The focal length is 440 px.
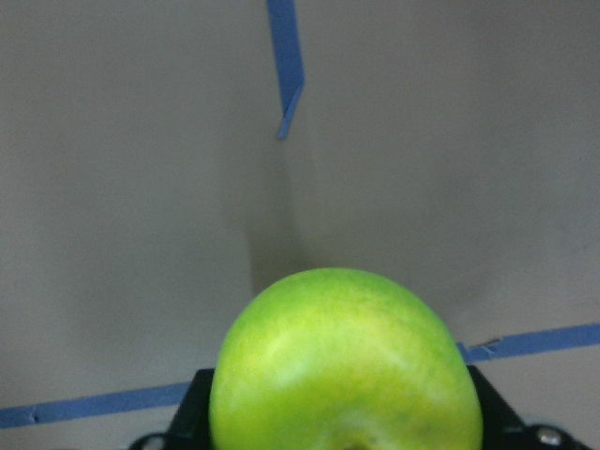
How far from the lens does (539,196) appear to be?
0.168 m

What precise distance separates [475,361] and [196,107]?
15.3 centimetres

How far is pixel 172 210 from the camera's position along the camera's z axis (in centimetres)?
17.4

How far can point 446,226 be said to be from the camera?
17.2cm

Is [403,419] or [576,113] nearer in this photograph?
[403,419]

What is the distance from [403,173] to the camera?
16.8cm

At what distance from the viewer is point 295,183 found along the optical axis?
6.70 inches

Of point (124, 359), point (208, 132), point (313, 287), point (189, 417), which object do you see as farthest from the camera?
point (124, 359)

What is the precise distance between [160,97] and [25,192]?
6.8 cm

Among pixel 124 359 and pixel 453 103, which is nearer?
pixel 453 103

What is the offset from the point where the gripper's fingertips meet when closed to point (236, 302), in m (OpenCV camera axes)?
(-0.039, -0.026, 0.021)

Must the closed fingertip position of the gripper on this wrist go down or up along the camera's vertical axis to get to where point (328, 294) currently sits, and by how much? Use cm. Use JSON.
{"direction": "up", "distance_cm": 3.5}

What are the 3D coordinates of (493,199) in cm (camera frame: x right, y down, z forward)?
(7.4, -1.0, 16.9)

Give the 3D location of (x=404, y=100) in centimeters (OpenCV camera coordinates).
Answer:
(3.8, -4.6, 16.3)

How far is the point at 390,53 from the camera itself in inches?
6.27

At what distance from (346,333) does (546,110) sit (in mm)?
112

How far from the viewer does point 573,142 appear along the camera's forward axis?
0.163 m

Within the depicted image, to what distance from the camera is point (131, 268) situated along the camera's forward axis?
18.0 cm

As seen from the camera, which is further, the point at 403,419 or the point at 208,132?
the point at 208,132

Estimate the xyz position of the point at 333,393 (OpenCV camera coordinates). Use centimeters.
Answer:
(0.9, 5.0, 12.8)

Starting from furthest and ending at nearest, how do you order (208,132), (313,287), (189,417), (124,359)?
(124,359) → (208,132) → (313,287) → (189,417)

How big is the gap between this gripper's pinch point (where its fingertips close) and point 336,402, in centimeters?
3.3

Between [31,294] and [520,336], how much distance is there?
20.5 centimetres

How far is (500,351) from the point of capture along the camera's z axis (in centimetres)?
18.1

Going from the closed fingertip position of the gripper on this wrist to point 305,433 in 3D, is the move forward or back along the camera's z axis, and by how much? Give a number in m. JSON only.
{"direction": "back", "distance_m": 0.032}

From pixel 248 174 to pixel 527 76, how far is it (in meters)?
0.110
